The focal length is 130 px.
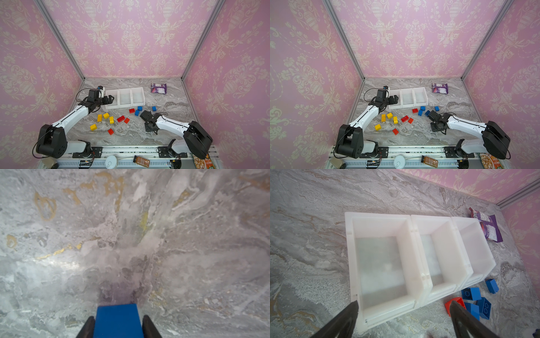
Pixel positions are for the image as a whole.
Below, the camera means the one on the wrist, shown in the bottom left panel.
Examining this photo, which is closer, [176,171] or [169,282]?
[176,171]

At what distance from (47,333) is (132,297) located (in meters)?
0.079

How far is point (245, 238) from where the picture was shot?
10.3 cm

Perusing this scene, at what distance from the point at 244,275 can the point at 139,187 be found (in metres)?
0.104

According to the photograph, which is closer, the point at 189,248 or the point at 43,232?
the point at 43,232

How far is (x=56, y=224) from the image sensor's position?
78 millimetres

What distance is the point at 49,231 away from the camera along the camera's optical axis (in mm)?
78

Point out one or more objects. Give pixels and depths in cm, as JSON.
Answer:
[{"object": "blue brick", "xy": [118, 334], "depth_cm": 7.9}]

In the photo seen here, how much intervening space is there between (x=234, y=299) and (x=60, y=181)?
15.6cm

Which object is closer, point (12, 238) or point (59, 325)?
point (12, 238)

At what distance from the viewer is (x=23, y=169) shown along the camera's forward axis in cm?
6.6

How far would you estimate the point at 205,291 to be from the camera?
11.2cm

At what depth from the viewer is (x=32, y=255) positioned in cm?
8.1

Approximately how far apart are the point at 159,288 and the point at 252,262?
2.85 inches

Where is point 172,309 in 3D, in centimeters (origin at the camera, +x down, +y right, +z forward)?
(4.4, 3.1, 11.3)

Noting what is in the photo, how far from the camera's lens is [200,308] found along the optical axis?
0.117 m

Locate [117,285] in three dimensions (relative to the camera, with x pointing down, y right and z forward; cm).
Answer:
(2.3, -1.4, 9.9)

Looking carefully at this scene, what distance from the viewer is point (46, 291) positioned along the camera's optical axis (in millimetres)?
91
